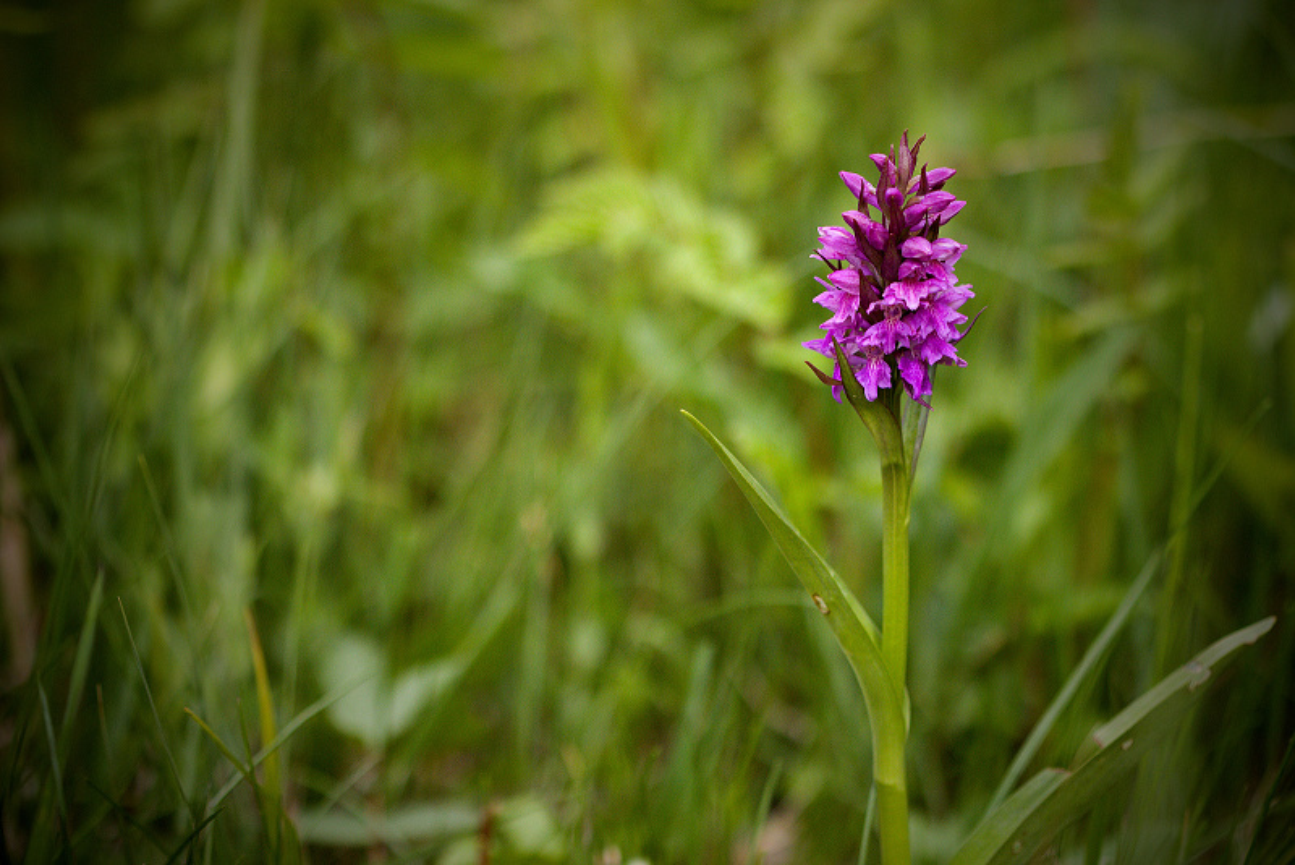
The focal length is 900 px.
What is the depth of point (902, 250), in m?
0.207
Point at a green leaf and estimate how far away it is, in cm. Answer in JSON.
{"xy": [826, 600], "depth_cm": 20.9}
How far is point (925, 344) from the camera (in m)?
0.211
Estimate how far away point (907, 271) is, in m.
0.208
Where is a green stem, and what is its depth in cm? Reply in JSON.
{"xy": [894, 570], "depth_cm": 21.2}
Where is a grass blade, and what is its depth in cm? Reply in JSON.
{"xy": [1077, 681], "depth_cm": 26.0}
